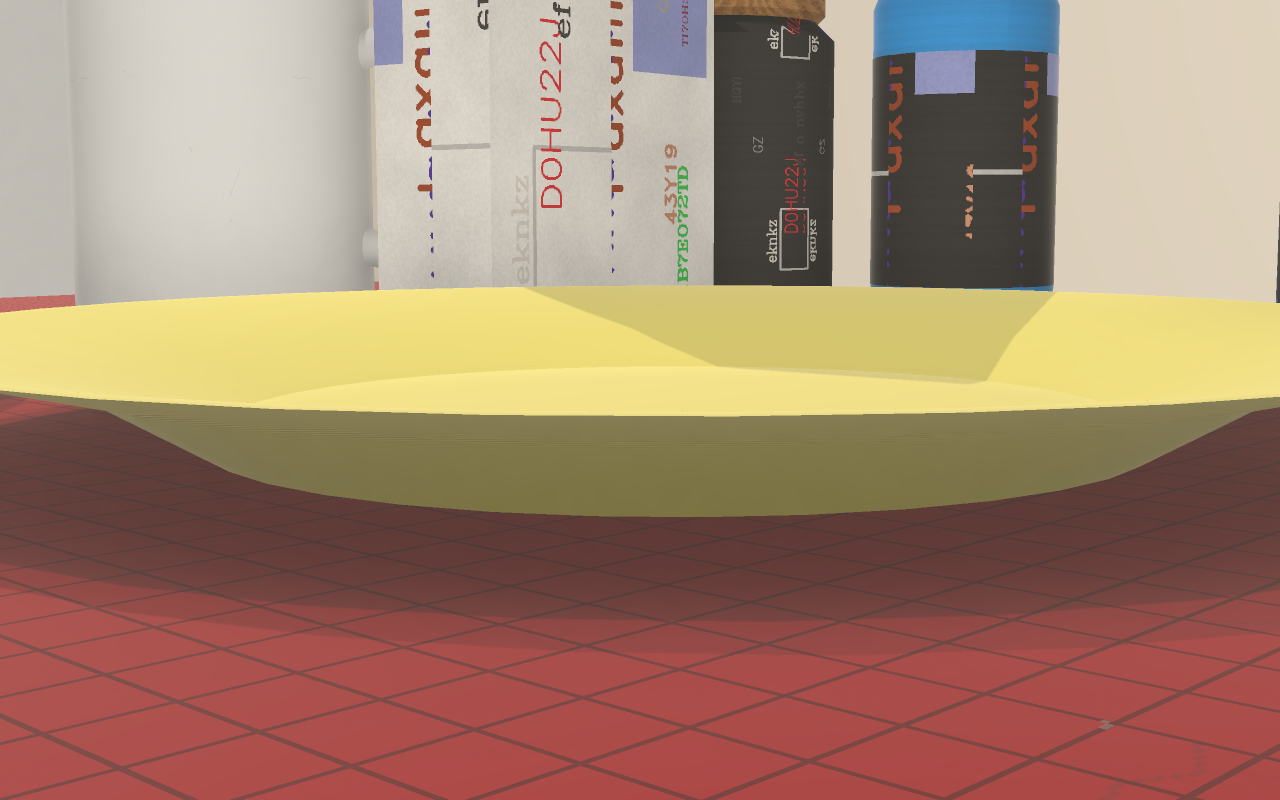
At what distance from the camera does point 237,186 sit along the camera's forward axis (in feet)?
1.404

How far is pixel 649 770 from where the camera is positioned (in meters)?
0.104

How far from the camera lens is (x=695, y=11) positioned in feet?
1.412

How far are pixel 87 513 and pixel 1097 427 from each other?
11.1 centimetres

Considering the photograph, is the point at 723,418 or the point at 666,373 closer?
the point at 723,418

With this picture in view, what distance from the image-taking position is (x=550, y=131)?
1.278 ft

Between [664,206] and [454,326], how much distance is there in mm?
110

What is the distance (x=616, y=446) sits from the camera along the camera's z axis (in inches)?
6.59

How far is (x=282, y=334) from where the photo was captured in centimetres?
30.7

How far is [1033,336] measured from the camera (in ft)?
1.008

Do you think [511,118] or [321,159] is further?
[321,159]

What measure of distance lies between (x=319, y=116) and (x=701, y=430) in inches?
12.20

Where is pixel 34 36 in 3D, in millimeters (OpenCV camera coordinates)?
(-1517, -911, 4258)

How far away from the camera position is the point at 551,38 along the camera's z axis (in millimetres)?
388

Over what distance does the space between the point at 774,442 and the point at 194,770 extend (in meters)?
0.074

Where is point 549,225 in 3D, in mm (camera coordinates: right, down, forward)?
(-21, -40, 391)
